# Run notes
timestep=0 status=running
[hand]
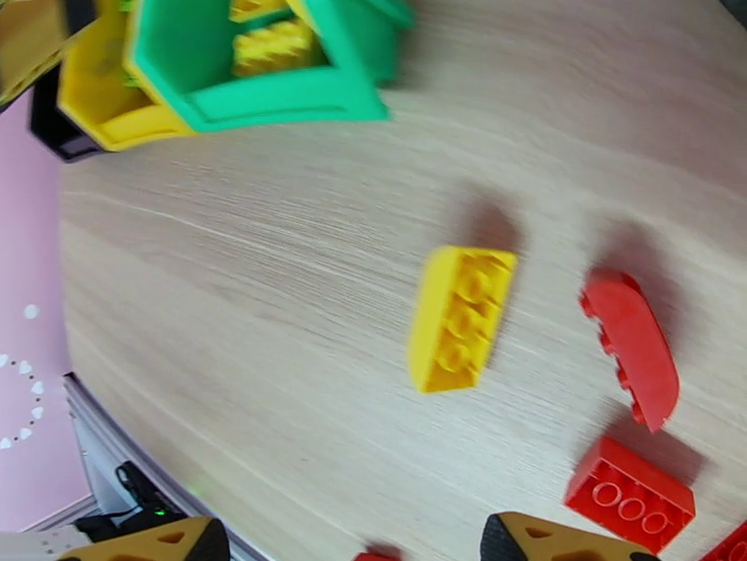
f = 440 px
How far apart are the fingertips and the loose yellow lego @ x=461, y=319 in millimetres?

roughly 108 mm

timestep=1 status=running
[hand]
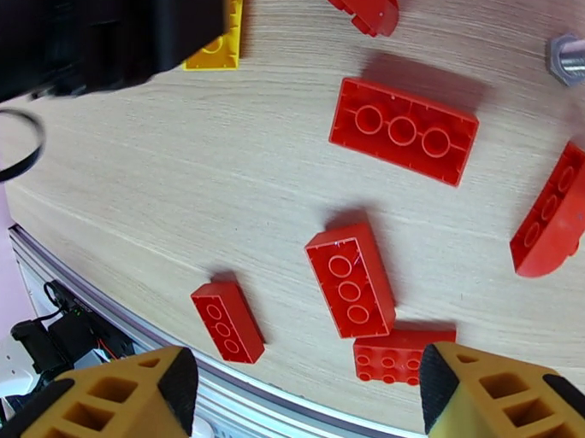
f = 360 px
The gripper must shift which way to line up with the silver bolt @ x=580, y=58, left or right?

right

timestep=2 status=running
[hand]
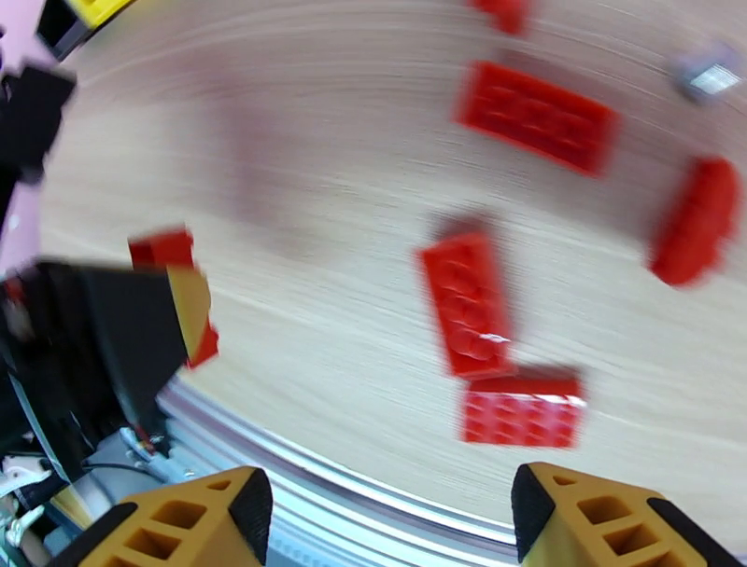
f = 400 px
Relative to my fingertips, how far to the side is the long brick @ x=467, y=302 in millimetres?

33 mm to the right

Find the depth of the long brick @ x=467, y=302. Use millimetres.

roughly 172 mm

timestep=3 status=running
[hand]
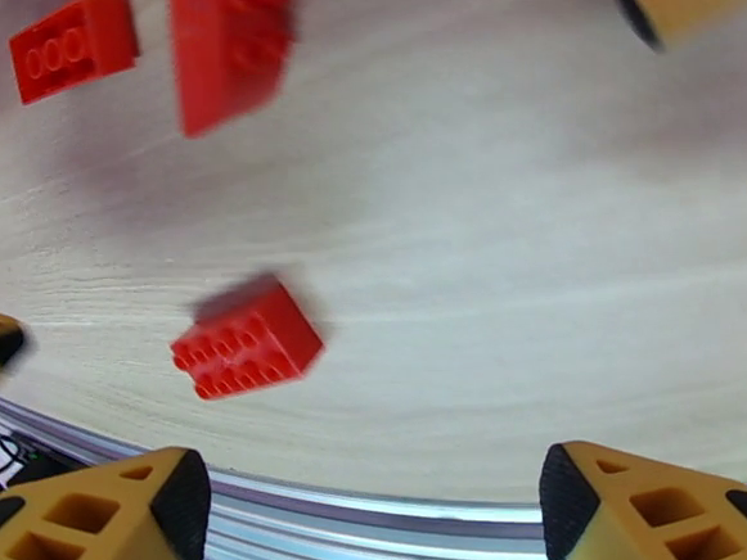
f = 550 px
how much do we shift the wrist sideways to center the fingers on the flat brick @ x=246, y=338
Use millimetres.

47 mm to the left

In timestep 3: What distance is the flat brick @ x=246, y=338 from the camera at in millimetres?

roughly 194 mm

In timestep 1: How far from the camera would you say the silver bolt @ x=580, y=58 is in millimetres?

roughly 99 mm

